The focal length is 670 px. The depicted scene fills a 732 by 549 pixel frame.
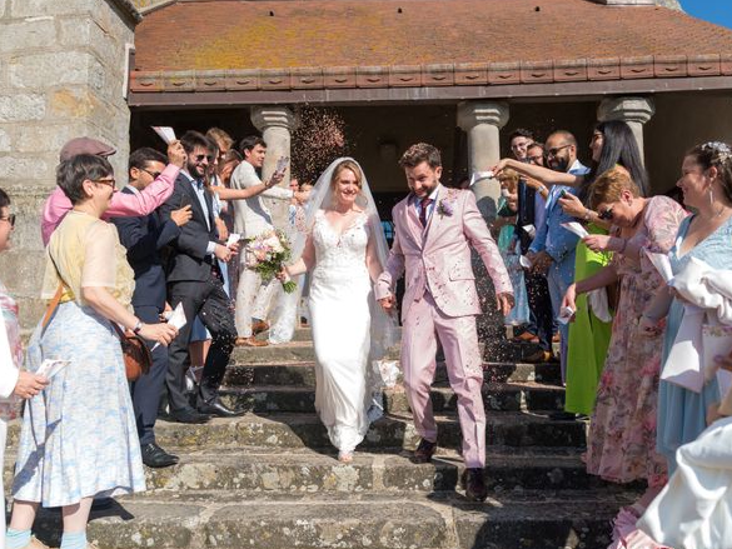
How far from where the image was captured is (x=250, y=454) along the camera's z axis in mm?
4632

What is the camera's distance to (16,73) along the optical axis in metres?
7.61

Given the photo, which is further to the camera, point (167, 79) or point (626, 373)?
point (167, 79)

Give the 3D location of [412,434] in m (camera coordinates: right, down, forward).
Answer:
(0.33, 1.12, 4.71)

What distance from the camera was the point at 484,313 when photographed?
739cm

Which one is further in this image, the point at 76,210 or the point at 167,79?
the point at 167,79

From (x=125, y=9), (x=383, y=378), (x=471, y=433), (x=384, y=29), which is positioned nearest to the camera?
(x=471, y=433)

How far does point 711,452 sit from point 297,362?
16.0 feet

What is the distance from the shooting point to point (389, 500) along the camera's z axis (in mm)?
4027

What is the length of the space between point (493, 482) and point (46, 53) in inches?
265

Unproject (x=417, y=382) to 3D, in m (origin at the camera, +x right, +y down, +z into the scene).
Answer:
(0.32, 0.68, 4.22)

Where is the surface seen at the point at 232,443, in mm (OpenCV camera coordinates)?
(-958, 1209, 4830)

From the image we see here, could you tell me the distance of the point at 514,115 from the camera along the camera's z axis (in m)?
12.3

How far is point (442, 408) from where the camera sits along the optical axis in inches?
206

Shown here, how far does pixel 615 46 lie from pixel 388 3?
4547 millimetres

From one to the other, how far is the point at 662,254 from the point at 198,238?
313 centimetres

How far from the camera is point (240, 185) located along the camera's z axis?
6.51 m

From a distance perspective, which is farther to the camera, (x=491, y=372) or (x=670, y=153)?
(x=670, y=153)

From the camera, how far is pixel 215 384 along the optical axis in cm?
524

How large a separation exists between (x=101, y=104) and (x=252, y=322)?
3.35 metres

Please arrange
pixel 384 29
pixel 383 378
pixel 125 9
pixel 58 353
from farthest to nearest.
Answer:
pixel 384 29
pixel 125 9
pixel 383 378
pixel 58 353

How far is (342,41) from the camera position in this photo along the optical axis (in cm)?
1003

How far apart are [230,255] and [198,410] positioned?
1.24 metres
